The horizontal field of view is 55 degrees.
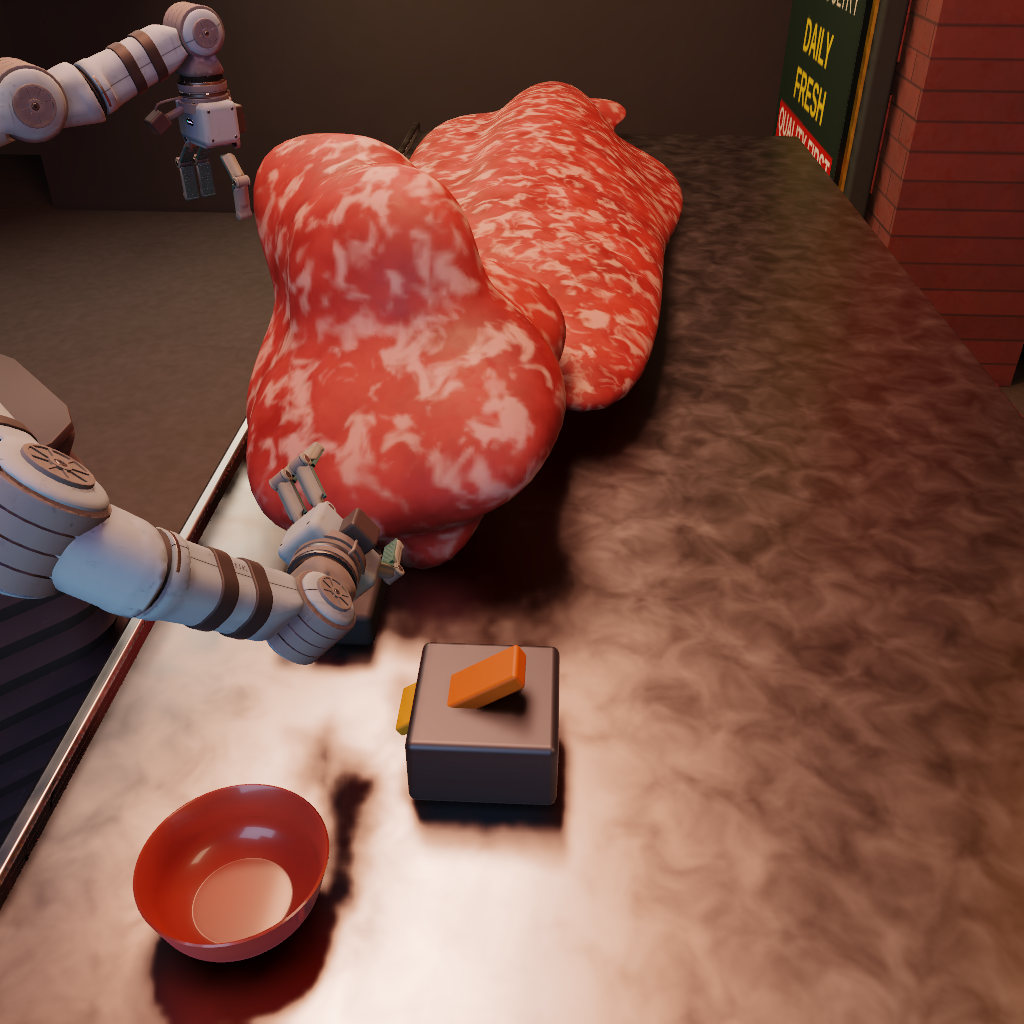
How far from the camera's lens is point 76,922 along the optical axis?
2.589ft

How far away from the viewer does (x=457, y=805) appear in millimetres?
887

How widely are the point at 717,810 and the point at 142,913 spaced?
0.488 m

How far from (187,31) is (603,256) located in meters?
0.725

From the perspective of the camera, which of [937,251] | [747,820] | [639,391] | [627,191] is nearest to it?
[747,820]

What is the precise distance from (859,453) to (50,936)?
1155 mm

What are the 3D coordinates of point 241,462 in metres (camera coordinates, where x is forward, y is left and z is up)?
(1.384, 0.383, 0.070)

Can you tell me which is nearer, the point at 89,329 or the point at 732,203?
the point at 732,203

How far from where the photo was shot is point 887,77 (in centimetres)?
317.2

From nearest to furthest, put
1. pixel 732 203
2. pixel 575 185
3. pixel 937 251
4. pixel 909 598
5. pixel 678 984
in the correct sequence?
pixel 678 984
pixel 909 598
pixel 575 185
pixel 732 203
pixel 937 251

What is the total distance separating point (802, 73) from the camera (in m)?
3.888

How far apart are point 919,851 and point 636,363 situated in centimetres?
79.9

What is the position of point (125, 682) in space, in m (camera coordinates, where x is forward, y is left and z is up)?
(1.017, 0.402, -0.177)

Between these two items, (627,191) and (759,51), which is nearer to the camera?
(627,191)

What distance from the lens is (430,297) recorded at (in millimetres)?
1129

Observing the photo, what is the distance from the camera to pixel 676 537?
48.66 inches

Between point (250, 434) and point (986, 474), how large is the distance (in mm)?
997

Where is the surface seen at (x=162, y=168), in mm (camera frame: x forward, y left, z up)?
(5058, 1809, 1778)

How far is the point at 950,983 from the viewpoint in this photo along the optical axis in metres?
0.749

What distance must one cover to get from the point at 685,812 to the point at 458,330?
1.902ft

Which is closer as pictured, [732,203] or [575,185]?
[575,185]

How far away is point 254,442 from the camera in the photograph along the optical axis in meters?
1.170

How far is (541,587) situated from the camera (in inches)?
45.31
